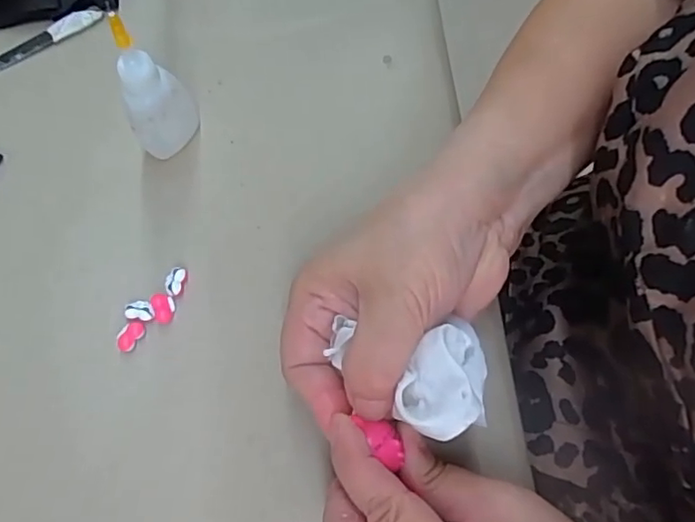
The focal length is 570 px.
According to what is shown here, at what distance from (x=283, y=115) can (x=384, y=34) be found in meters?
0.076

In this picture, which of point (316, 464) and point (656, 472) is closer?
point (316, 464)

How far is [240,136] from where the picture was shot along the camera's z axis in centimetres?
30.8

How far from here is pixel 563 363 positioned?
32.8cm

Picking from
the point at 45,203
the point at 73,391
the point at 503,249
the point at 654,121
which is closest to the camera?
the point at 654,121

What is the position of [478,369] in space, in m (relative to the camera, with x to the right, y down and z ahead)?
(0.048, 0.040, 0.216)

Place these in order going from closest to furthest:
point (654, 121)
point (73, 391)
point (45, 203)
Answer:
point (654, 121)
point (73, 391)
point (45, 203)

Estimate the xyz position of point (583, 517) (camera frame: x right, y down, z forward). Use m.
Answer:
(0.133, 0.145, 0.339)

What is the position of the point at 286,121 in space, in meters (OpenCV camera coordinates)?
(-0.033, -0.076, 0.311)

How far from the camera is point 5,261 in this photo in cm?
28.5

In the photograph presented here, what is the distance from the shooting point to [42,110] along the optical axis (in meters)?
0.313

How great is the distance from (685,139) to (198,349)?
216 millimetres

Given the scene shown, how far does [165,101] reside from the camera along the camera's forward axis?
0.882 ft

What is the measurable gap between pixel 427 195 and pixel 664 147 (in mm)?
81

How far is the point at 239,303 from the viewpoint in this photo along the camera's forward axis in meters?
0.278

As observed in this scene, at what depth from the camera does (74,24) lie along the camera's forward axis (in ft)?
1.067

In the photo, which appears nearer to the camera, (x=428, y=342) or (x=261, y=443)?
(x=428, y=342)

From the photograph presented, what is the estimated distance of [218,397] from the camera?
26.8 cm

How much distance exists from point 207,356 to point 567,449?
0.196 meters

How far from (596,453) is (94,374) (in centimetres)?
26.0

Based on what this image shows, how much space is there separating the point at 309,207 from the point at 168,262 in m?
0.077

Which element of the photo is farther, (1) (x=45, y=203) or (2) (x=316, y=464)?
(1) (x=45, y=203)

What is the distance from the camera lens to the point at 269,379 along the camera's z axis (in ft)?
0.884
